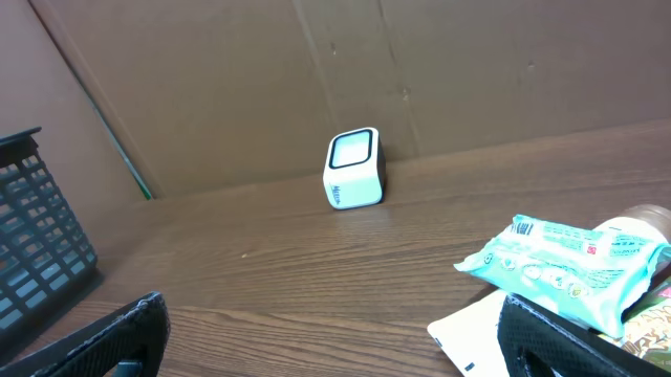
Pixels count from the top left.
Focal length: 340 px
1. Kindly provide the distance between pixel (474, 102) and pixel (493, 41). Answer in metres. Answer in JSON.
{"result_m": 0.095}
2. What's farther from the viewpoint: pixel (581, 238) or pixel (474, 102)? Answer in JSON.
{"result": "pixel (474, 102)"}
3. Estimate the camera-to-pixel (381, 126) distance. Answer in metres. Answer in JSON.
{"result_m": 0.645}
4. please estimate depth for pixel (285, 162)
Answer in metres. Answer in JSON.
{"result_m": 0.775}
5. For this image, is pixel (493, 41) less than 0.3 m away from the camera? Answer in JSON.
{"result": false}
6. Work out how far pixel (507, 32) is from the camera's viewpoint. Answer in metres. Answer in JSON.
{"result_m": 0.496}
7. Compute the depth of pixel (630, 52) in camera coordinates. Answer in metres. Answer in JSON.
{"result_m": 0.454}
